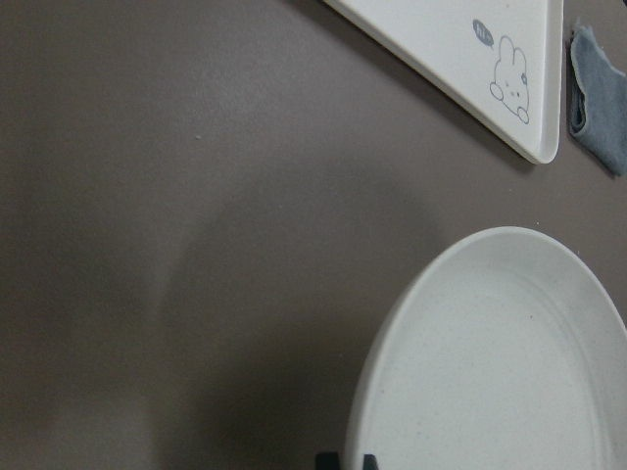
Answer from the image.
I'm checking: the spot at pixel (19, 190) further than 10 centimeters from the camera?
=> yep
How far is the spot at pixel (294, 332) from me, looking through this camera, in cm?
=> 20.8 centimeters
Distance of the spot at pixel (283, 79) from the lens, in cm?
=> 22.0 centimeters
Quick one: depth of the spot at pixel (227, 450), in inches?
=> 7.2 inches
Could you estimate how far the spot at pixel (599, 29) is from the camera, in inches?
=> 20.1 inches
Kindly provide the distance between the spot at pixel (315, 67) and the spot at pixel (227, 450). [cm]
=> 18.4 centimeters
